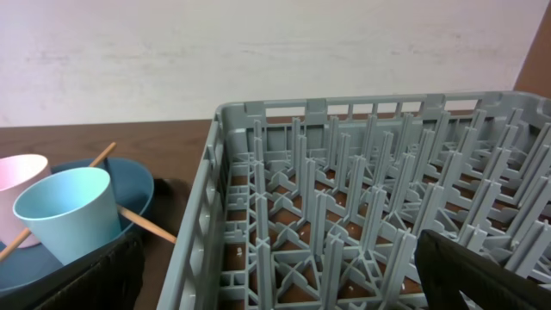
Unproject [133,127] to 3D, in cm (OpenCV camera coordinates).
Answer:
(-29.2, -5.6, 58.5)

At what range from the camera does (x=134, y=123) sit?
23.72 inches

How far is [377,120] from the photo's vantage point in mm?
436

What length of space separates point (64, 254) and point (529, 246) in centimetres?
42.6

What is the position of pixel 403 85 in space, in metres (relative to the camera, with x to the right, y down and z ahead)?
(0.276, -0.144, 0.588)

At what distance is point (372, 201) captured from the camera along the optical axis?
272 mm

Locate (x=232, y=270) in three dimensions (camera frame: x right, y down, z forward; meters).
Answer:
(-0.041, 0.116, 0.276)

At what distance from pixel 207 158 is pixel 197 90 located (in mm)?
333

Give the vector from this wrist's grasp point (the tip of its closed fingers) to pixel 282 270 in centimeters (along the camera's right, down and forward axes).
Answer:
(0.9, 7.5, 16.6)

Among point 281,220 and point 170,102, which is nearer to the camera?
point 281,220

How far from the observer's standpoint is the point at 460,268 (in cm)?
7.1

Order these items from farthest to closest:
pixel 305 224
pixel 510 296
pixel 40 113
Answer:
1. pixel 40 113
2. pixel 305 224
3. pixel 510 296

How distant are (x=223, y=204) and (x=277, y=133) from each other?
16.2 centimetres

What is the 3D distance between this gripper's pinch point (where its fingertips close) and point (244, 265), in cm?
20.4

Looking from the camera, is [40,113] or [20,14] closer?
[20,14]

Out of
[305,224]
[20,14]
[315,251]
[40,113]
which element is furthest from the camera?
[40,113]

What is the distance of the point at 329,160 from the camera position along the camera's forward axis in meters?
0.42

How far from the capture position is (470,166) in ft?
1.31

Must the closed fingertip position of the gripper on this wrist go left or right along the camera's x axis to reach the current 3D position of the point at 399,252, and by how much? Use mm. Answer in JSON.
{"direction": "right", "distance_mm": 95}

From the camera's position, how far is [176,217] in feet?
1.15

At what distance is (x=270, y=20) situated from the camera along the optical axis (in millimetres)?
515

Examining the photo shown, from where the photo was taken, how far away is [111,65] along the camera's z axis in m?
0.55

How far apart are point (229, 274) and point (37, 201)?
19.3cm

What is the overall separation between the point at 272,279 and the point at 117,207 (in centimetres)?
17.5

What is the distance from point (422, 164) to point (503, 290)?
35.4 cm

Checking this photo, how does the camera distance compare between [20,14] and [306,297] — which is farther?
[20,14]

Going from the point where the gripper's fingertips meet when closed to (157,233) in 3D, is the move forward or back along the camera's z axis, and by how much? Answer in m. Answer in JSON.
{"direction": "forward", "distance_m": 0.138}
